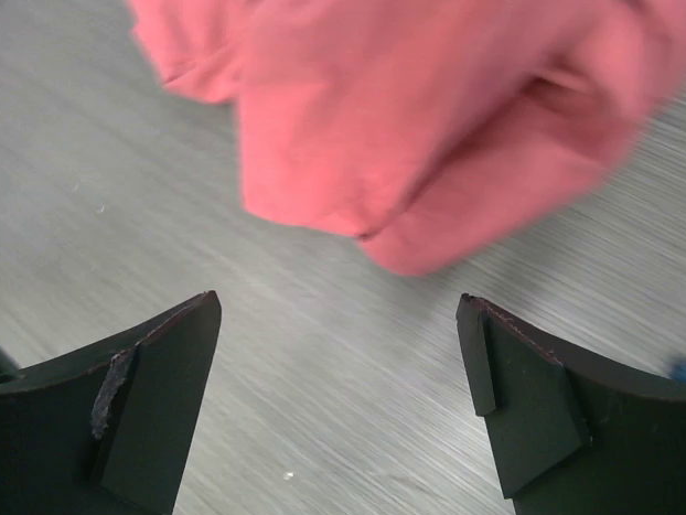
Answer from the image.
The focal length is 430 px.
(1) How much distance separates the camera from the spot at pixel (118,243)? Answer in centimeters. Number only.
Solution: 34.2
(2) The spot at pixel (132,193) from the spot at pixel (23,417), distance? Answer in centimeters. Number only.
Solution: 30.7
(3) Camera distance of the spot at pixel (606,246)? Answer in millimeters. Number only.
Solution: 225
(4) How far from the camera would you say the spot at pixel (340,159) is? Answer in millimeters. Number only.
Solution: 237
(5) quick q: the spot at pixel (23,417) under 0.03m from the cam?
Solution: no
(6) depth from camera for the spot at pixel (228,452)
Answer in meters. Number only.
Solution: 0.314
